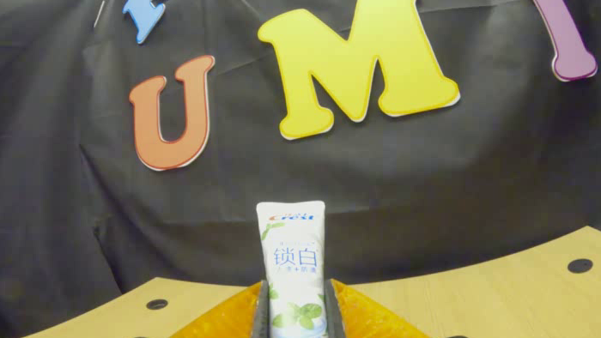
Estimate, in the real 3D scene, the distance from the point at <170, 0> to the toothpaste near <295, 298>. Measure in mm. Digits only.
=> 1015
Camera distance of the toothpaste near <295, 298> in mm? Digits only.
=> 116
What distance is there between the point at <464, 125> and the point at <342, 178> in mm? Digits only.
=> 248
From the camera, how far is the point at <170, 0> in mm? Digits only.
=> 687
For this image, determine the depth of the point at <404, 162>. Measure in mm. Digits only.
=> 459
